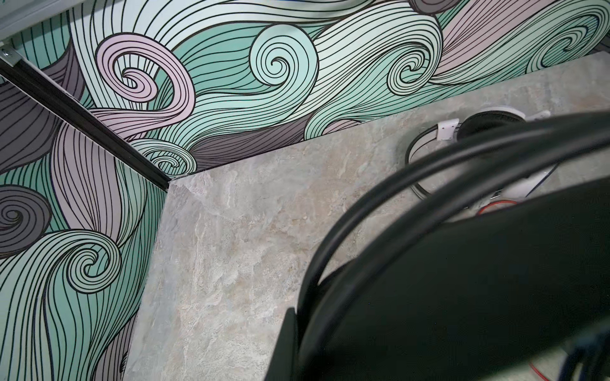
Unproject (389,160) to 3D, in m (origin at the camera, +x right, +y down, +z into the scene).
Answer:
(0.200, -0.075, 0.482)

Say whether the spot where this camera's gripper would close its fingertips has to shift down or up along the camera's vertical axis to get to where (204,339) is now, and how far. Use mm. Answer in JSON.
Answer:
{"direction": "down", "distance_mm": 201}

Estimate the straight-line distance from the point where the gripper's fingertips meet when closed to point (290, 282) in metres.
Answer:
0.333

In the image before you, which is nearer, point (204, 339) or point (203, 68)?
point (204, 339)

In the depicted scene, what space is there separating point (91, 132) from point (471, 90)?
909mm

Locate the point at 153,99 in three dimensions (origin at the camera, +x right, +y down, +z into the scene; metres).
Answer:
(-0.327, -0.200, 0.476)

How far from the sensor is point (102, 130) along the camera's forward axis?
0.502m

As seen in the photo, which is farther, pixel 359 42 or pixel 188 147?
pixel 188 147

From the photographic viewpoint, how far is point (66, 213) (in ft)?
1.386

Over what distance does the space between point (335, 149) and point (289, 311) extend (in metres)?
0.482

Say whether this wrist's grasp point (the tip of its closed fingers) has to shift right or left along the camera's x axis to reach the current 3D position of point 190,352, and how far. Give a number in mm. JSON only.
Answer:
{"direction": "left", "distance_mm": 202}

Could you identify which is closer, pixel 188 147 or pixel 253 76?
pixel 253 76

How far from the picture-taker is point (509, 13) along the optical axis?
416 mm

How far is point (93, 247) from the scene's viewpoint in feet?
1.488

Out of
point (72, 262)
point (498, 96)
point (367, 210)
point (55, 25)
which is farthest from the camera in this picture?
point (498, 96)

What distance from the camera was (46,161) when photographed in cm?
41.0

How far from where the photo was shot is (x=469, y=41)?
17.74 inches

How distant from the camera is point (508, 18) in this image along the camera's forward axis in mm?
423

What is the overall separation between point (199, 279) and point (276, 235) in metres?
0.189

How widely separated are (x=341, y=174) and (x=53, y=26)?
1.867 feet

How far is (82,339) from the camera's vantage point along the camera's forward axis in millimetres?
403

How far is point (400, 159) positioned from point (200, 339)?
53.2cm

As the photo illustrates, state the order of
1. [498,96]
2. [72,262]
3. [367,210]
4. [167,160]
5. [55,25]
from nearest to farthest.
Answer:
[367,210]
[55,25]
[72,262]
[498,96]
[167,160]

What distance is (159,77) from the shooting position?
17.37 inches

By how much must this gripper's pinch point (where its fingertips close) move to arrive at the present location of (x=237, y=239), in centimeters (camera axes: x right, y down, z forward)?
(-14.2, 4.1, 39.3)

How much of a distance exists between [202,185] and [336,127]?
0.400 meters

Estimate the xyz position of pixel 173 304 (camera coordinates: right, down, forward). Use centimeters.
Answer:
(-26.6, 21.4, 45.0)
